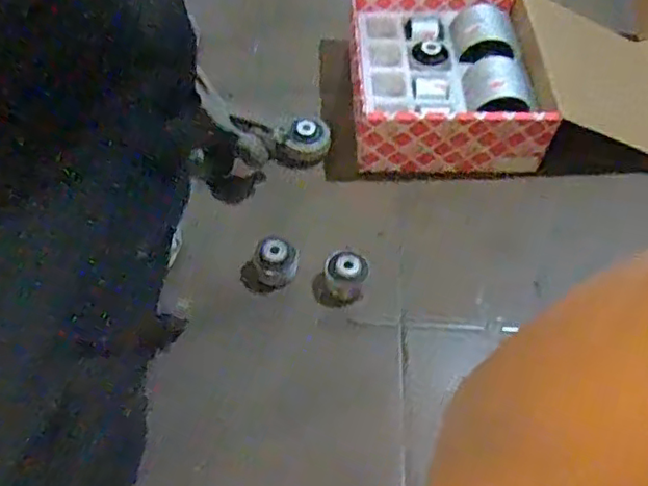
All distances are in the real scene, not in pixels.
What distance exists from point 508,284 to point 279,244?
0.340 meters

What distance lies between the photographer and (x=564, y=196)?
76.9cm

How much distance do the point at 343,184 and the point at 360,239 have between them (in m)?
0.077

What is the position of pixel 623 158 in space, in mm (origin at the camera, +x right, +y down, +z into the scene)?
(345, -97, 728)

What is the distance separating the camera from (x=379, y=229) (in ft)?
2.636

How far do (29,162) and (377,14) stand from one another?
0.471 metres

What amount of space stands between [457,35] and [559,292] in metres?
0.358

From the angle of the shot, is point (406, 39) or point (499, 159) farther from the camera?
point (406, 39)

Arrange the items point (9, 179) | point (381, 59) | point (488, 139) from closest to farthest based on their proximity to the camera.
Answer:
point (9, 179) < point (488, 139) < point (381, 59)

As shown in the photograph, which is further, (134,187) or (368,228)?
(368,228)

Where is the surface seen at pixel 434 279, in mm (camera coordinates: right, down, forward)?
(144, 48, 826)

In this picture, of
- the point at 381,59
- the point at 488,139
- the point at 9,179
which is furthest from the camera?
the point at 381,59

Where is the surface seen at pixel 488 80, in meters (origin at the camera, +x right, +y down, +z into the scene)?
(0.191, -0.189, 0.735)

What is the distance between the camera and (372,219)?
79.7 cm

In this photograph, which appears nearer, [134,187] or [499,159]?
[134,187]

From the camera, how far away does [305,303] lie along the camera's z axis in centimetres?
65.4

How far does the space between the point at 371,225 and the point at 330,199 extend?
0.212 feet

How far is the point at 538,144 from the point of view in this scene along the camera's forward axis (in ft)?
2.359

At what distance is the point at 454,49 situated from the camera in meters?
0.795

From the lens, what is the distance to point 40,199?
2.025ft

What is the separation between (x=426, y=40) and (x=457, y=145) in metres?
0.176

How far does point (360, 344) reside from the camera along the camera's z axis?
2.078 ft

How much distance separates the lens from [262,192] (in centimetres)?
76.1
